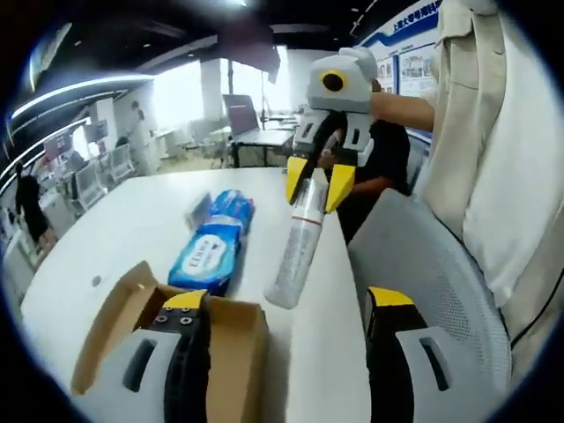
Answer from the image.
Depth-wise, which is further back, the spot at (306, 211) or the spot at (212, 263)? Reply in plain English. Farther: the spot at (212, 263)
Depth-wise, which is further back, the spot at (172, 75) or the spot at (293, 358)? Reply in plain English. Farther: the spot at (172, 75)
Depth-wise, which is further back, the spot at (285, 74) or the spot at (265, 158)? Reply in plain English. Farther: the spot at (285, 74)
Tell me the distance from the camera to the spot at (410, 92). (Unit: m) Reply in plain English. 1.45 m.
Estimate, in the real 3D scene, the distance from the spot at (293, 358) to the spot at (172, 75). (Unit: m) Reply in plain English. roughly 6.03 m
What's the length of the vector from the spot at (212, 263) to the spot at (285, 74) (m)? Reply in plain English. I'd say 4.72 m.
